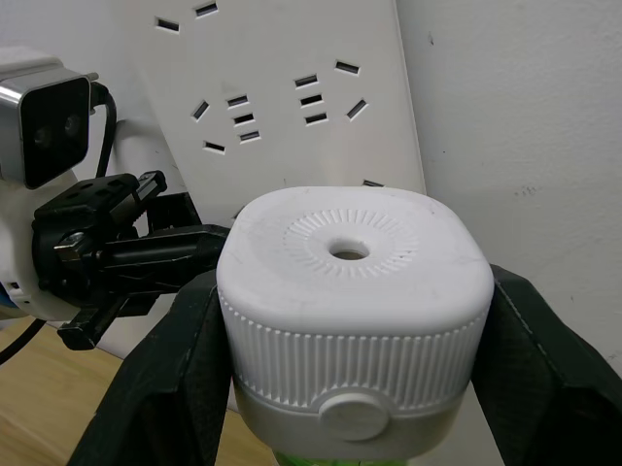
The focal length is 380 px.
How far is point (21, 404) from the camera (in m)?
0.406
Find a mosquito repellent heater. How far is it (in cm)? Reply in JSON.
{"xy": [355, 290], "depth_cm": 6.9}
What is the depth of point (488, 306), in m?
0.071
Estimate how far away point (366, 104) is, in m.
0.128
